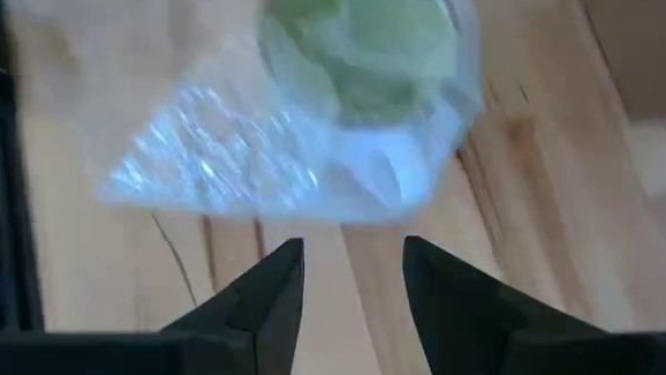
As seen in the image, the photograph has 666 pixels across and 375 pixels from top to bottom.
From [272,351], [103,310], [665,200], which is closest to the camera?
[272,351]

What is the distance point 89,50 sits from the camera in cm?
25.1

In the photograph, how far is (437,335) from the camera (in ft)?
0.27

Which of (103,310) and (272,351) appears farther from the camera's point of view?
(103,310)

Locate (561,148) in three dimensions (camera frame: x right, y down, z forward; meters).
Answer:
(0.164, -0.028, 0.270)

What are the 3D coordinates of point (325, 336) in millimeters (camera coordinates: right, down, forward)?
(-5, 91, 228)

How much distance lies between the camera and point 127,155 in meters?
0.24

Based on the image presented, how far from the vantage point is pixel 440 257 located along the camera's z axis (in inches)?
3.51

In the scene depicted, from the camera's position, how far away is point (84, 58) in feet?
0.82

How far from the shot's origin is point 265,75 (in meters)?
0.26

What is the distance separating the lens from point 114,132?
0.790 ft

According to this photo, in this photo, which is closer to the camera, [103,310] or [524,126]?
[103,310]

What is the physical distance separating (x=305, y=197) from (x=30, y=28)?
221mm

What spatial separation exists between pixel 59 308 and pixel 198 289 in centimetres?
8.1

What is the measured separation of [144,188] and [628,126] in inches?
13.55

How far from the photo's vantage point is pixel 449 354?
7.8cm

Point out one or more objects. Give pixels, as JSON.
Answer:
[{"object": "mug", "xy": [361, 35]}]

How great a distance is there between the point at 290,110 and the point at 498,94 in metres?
0.15
